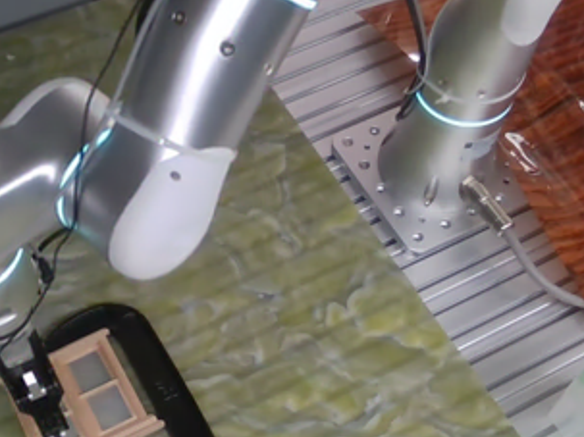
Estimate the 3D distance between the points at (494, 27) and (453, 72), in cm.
8.1
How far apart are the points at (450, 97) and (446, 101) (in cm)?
0.9
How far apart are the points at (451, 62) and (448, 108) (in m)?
0.07
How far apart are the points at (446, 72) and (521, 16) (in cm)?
12.5
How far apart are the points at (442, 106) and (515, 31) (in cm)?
14.4
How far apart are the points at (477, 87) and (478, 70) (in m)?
0.03
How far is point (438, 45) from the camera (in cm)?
102.3
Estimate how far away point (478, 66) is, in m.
1.00
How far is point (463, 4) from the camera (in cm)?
96.3
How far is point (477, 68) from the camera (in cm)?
100.4
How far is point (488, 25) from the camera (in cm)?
95.2
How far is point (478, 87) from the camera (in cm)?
102.8
